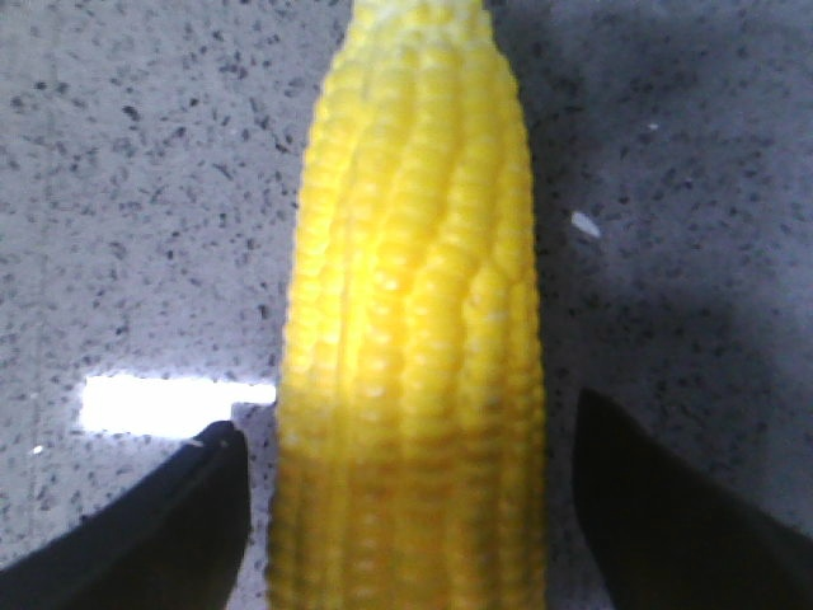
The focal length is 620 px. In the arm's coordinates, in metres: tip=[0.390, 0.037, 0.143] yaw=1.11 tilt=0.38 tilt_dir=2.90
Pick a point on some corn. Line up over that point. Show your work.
Corn: pixel (408, 505)
Spot straight below the gripper: (418, 462)
Error right in the image ≈ 0.000 m
Error up in the image ≈ -0.001 m
Image right, in the arm's axes = (cos(yaw), sin(yaw)) = (cos(1.11), sin(1.11)) = (0.445, 0.896)
Image up, in the arm's axes = (-sin(yaw), cos(yaw)) = (-0.896, 0.445)
Move = error right × image right + error up × image up = 0.000 × (0.445, 0.896) + (-0.001) × (-0.896, 0.445) = (0.001, 0.000) m
New position = tip + move = (0.390, 0.037) + (0.001, 0.000) = (0.391, 0.037) m
Length of the move = √(0.001² + 0.000²) = 0.001 m
Lined up already (within 0.02 m)? 0.001 < 0.02, so yes
